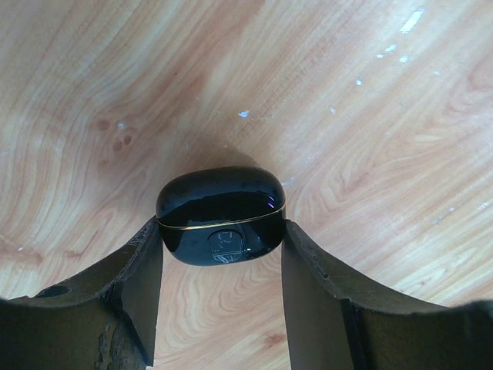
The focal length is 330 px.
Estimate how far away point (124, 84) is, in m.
0.129
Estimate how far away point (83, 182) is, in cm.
15.2
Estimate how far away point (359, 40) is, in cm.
12.4
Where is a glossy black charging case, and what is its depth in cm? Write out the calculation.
Location: (220, 204)
Edge pixels: (159, 224), (284, 206)
Apparent span = sqrt((284 - 159)^2 + (224 - 206)^2) = 126 px
True span ≈ 5.0 cm
Distance from the camera = focal length * true span / apparent span = 330 * 5.0 / 126 = 13.1 cm
